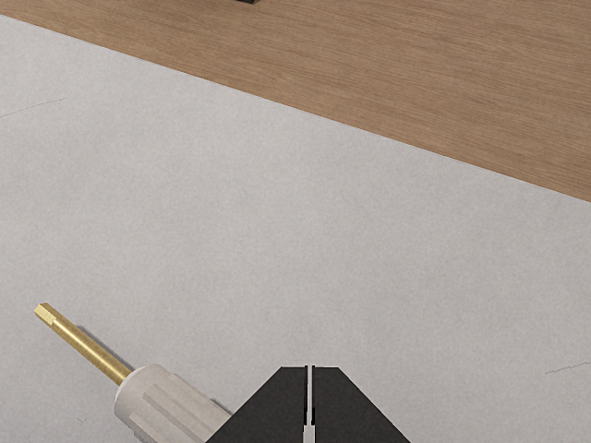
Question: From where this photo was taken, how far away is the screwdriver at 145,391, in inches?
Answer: 5.9 in

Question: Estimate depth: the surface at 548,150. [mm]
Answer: 997 mm

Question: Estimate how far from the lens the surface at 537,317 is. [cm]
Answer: 15.0 cm

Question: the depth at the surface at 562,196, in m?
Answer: 0.163 m

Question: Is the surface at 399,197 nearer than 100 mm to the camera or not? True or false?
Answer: false

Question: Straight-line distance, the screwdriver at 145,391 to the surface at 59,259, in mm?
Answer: 78 mm

